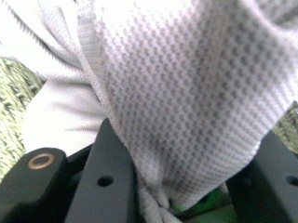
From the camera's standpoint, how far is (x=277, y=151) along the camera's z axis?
2.53 inches

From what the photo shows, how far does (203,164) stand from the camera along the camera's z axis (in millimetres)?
63

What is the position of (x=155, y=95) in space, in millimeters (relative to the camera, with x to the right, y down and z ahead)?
(2, -5, 59)

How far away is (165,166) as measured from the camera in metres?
0.066

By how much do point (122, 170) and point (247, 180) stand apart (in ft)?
0.135

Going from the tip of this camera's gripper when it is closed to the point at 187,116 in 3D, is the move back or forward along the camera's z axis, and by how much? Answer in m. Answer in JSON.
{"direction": "back", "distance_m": 0.049}

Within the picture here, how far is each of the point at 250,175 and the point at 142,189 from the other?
0.035 meters

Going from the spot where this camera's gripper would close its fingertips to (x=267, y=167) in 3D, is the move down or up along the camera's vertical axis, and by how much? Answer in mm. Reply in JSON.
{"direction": "down", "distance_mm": 21}

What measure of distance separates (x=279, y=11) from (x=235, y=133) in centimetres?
3.3

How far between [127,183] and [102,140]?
0.85 inches

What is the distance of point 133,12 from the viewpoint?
5.6 centimetres

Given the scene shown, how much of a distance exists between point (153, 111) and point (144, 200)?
0.029 meters

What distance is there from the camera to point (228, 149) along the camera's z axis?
60 millimetres

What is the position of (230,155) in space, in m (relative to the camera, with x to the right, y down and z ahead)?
(0.025, 0.014, 0.061)

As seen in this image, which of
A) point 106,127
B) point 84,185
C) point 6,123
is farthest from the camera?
point 6,123

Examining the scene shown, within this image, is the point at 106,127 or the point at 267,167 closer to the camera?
the point at 267,167

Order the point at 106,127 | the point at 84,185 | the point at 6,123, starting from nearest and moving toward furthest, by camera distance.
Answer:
1. the point at 84,185
2. the point at 106,127
3. the point at 6,123

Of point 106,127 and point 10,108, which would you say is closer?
point 106,127

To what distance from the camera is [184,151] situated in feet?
0.204

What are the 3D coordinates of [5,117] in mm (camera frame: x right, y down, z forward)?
(-96, 4, 139)

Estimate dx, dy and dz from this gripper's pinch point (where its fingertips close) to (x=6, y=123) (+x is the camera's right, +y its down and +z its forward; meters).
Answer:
(-0.106, 0.012, 0.032)

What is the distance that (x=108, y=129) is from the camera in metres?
0.080

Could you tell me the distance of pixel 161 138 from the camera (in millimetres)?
62

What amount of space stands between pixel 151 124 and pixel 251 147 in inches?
1.26

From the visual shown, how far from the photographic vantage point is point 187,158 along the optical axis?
63mm

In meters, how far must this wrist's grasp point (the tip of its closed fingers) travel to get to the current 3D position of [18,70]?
0.106

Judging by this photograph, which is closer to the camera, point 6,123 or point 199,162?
point 199,162
